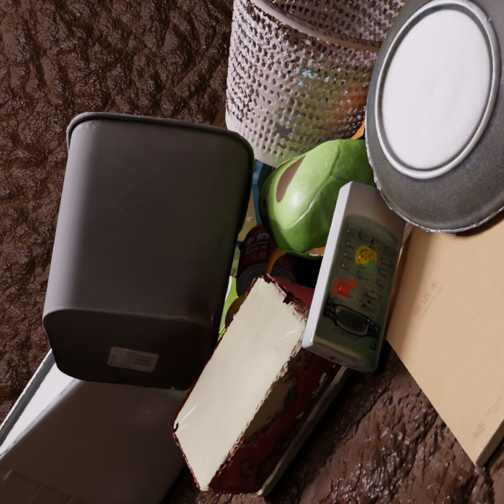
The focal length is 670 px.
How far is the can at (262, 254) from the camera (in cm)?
74.1
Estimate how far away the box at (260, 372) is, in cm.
52.6
